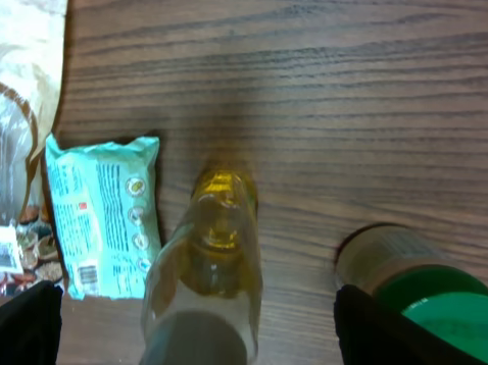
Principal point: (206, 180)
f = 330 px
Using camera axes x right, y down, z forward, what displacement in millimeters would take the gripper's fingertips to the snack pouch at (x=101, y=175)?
(-66, -37, 115)
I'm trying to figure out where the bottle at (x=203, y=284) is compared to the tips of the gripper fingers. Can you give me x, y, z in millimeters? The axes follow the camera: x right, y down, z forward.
(-1, -1, 11)
